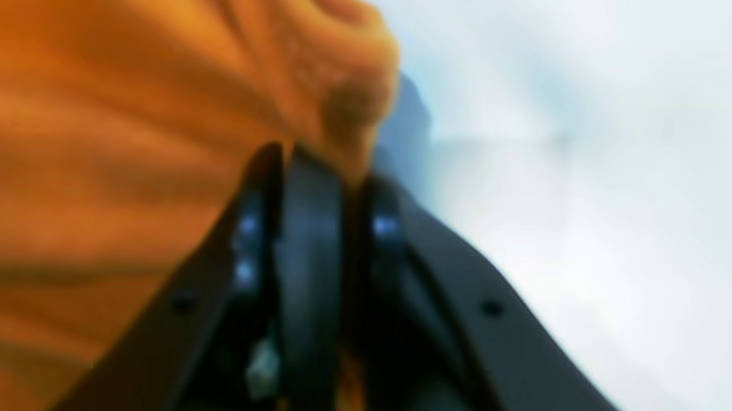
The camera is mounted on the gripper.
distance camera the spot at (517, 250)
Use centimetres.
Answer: Around 15.9 centimetres.
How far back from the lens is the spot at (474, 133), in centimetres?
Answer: Around 15.2 centimetres.
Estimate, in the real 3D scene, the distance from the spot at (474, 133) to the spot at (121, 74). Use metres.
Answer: Around 0.075 metres.
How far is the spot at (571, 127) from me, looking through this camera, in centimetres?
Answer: Around 15.1 centimetres.
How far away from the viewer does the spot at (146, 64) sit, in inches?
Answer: Around 5.3 inches.
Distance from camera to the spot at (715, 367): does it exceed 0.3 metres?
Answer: No.
